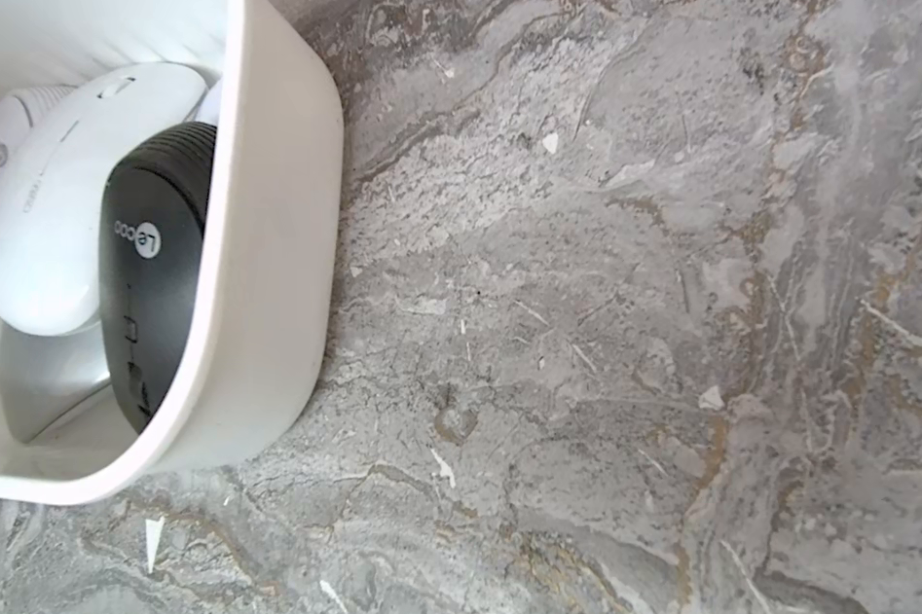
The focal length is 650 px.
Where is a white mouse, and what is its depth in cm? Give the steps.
Pixel: (38, 264)
Edges: (10, 326), (137, 64)
Apparent size = √((137 − 10)² + (326 − 64)²) = 291 px
Actual size ≈ 10.2 cm
Distance from the camera = focal length × actual size ÷ apparent size = 650 × 10.2 ÷ 291 = 22.8 cm
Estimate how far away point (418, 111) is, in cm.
22.5
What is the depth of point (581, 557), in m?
0.181
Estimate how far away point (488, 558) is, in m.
0.192
